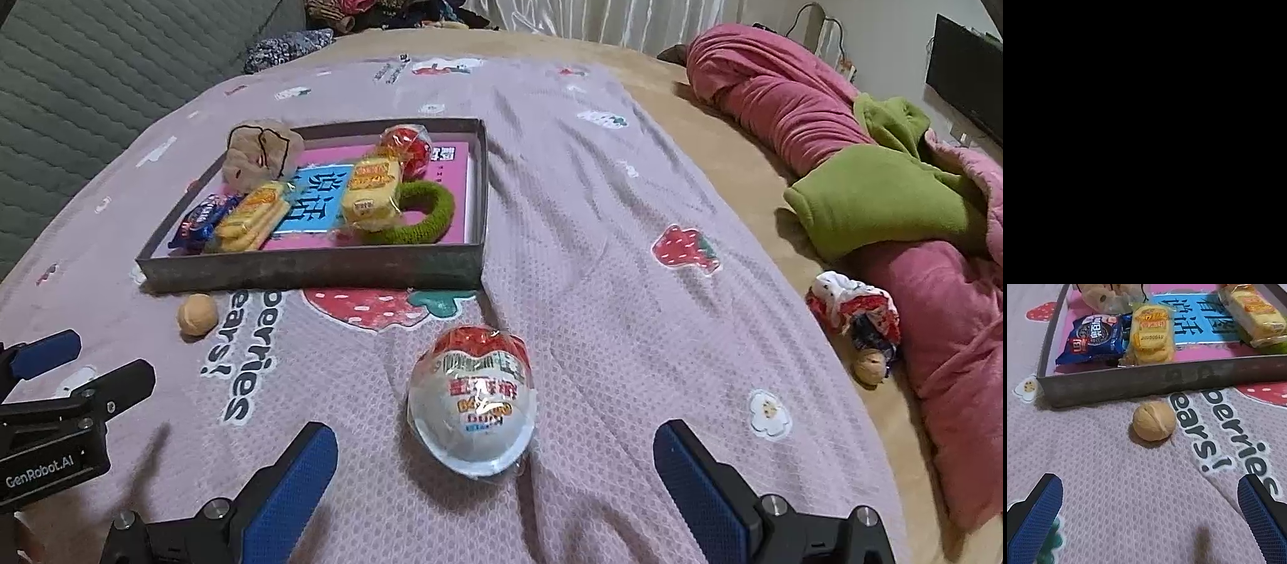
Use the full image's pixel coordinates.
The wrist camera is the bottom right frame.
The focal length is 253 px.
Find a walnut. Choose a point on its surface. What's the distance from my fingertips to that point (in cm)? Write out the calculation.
Where the fingertips would meet: at (1151, 474), depth ≈ 13.1 cm
Walnut: at (1154, 421), depth ≈ 18.2 cm
Forward = object depth - fingertip depth = 18.2 - 13.1 = 5.1 cm
Right of the fingertips ≈ 0.2 cm
Down from the fingertips ≈ -2.6 cm
Total distance = sqrt(forward^2 + right^2 + down^2) = sqrt(5.1^2 + 0.2^2 + (-2.6)^2) = 5.7 cm
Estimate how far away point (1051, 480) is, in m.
0.11
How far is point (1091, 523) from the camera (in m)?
0.15
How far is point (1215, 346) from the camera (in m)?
0.26
